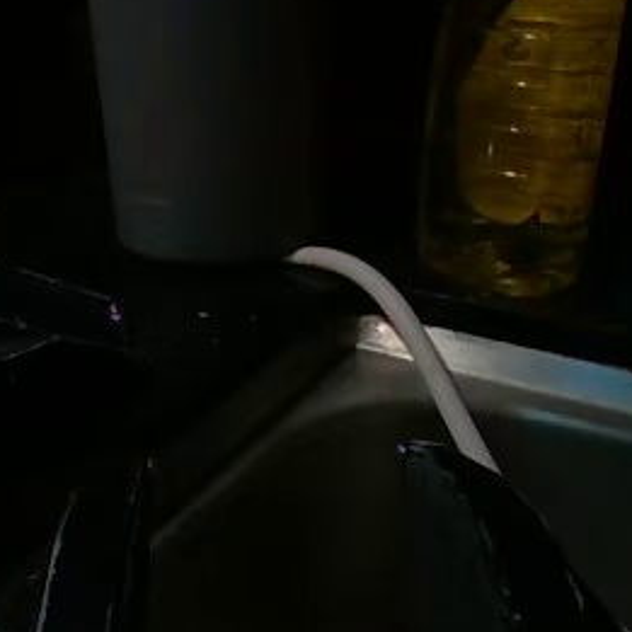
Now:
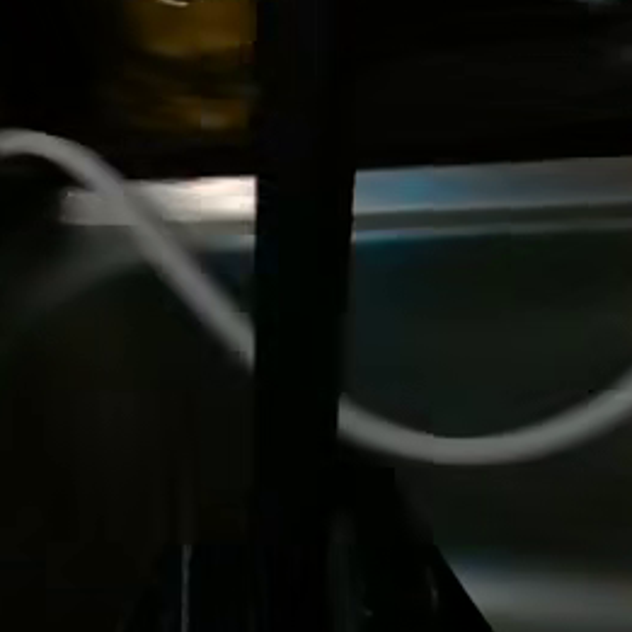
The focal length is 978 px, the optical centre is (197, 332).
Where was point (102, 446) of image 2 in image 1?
[334, 564]
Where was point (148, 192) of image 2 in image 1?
[438, 338]
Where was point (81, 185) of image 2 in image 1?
[382, 316]
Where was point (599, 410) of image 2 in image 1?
out of view
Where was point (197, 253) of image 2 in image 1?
[473, 410]
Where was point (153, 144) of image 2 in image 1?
[453, 294]
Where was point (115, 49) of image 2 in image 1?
[437, 198]
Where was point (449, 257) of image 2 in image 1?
out of view
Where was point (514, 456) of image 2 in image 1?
out of view
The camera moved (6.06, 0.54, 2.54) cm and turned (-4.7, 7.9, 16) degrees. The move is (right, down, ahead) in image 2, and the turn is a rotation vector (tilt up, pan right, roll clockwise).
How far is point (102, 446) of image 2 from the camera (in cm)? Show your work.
Match in image 1: (334, 564)
Lens distortion: small
Corrected for the turn = (334, 564) rotated by (4.7, -7.9, -16) degrees = (245, 452)
Shift in x = 245 - 102 = 143 px
Pixels from centre = 245 - 197 = 48 px
Depth = (focal length * move right - pixels from centre * move ahead) / shift = (978 * 6.06 - 48 * 2.54) / 143 = (5926.68 - 121.92) / 143 = 5804.76 / 143 = 40.6 cm
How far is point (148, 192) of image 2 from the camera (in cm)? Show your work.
Match in image 1: (438, 338)
Lens distortion: small
Corrected for the turn = (438, 338) rotated by (4.7, -7.9, -16) degrees = (283, 212)
Shift in x = 283 - 148 = 135 px
Pixels from centre = 283 - 197 = 86 px
Depth = (focal length * move right - pixels from centre * move ahead) / shift = (978 * 6.06 - 86 * 2.54) / 135 = (5926.68 - 218.44) / 135 = 5708.24 / 135 = 42.3 cm
